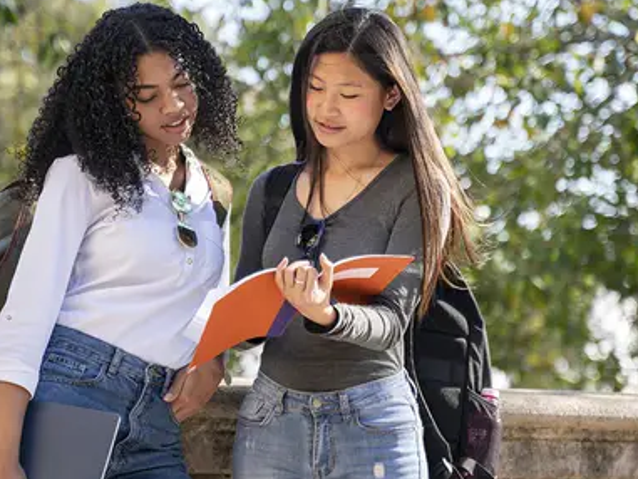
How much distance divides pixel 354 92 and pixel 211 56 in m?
0.36

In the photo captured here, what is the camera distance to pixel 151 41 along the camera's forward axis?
298cm

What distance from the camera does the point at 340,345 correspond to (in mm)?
2867

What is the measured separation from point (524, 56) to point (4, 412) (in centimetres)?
683

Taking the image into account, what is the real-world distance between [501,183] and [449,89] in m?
0.69

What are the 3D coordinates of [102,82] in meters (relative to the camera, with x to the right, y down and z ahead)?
(-0.44, -0.32, 2.96)

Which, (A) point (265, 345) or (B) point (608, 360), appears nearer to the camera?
(A) point (265, 345)

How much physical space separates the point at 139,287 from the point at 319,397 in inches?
16.3

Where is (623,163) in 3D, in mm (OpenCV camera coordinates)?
(1798, -450, 8628)

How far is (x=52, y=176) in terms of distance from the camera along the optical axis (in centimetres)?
284

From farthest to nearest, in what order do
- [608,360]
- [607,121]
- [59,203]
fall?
[608,360] → [607,121] → [59,203]

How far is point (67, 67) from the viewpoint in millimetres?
3033

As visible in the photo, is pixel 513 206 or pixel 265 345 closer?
pixel 265 345

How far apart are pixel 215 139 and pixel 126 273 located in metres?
0.46

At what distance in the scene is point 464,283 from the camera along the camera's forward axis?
10.2 feet

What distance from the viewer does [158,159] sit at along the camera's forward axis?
306 cm

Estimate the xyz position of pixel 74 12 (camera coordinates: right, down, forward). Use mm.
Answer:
(-4606, -4275, 27451)

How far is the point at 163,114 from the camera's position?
9.76ft

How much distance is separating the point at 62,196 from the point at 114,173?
0.38 feet

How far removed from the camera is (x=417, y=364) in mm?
3043

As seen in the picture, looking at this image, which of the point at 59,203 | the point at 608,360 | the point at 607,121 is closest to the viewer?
the point at 59,203

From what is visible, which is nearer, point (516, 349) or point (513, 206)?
point (513, 206)

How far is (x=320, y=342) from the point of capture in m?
2.87
